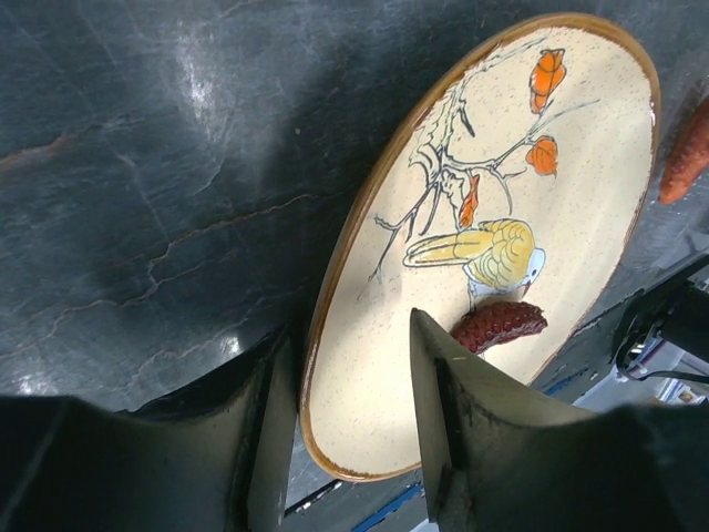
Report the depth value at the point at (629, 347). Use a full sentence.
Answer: Relative to the camera, the point at (629, 347) sits at a depth of 42.7 centimeters.
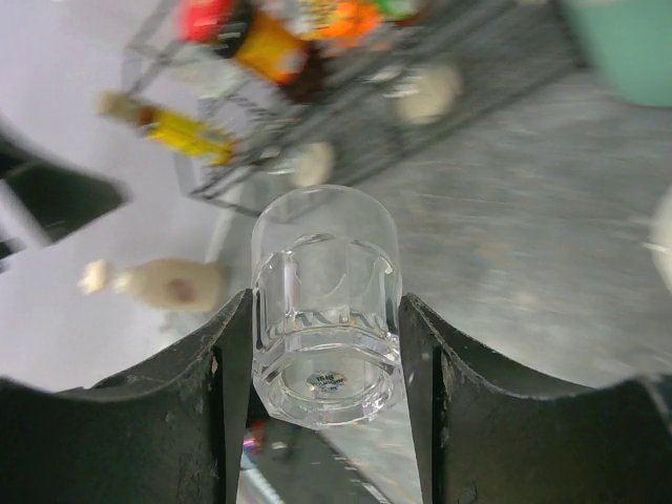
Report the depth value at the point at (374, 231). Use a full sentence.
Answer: Relative to the camera, the point at (374, 231) sits at a depth of 14.9 centimeters.
